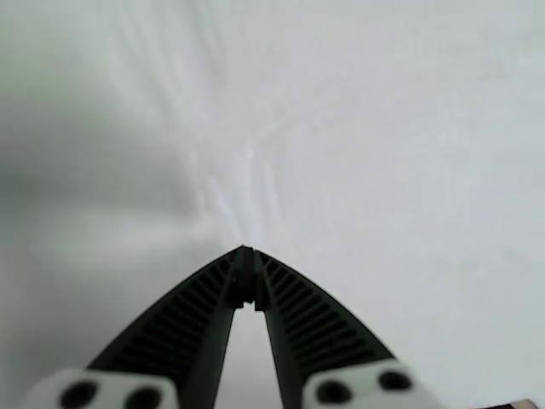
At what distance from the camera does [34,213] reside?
124mm

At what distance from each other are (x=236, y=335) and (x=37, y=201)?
0.10 m

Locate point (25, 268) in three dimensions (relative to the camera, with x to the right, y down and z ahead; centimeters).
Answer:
(-8.4, 2.4, 13.7)

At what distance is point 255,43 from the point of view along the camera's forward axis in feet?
0.33

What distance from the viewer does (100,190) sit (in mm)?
122

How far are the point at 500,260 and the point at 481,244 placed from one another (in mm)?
16

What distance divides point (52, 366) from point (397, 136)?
172mm

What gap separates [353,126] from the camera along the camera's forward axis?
120mm

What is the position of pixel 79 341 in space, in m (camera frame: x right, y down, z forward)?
(-0.077, 0.059, 0.164)

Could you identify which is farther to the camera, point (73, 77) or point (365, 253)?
point (365, 253)

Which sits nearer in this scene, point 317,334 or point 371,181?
point 317,334

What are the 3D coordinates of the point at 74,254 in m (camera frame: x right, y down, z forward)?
(-0.066, 0.019, 0.136)

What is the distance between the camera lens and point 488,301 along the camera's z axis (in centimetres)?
17.9

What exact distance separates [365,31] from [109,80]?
0.07 meters

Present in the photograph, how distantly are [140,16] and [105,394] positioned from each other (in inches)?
3.28

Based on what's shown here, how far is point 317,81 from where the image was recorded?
4.35 inches

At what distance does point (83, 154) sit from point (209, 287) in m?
0.05

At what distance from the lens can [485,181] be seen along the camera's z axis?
13.8 cm

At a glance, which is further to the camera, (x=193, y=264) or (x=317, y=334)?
(x=193, y=264)

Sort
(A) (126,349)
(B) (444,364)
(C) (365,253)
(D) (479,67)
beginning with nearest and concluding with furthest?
(A) (126,349) → (D) (479,67) → (C) (365,253) → (B) (444,364)

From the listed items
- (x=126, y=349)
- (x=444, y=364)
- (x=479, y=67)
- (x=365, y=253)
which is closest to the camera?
(x=126, y=349)

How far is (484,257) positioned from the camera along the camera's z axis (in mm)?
161

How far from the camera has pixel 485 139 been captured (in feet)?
0.42
